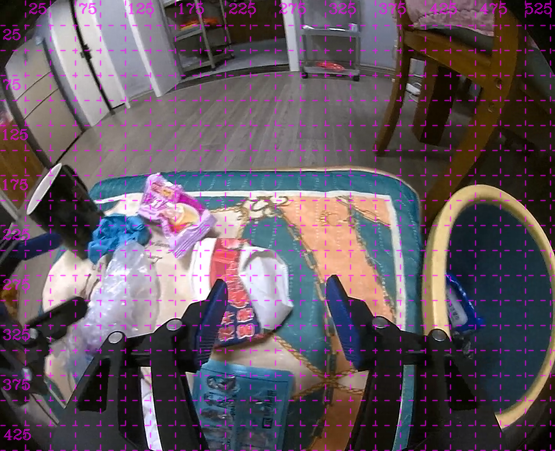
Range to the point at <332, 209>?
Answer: 7.7 inches.
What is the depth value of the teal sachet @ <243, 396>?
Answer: 4.4 inches.
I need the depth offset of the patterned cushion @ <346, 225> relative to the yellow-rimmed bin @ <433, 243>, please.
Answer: 2.0 inches.
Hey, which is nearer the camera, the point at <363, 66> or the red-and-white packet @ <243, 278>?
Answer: The red-and-white packet @ <243, 278>.
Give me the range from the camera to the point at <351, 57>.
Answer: 37.6 inches.
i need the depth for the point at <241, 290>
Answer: 5.9 inches.
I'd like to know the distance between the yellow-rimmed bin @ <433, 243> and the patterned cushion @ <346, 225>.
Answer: 3.1 inches.
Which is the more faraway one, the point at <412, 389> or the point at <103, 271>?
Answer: The point at <103, 271>.
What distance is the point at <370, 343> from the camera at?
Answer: 2.5 inches.
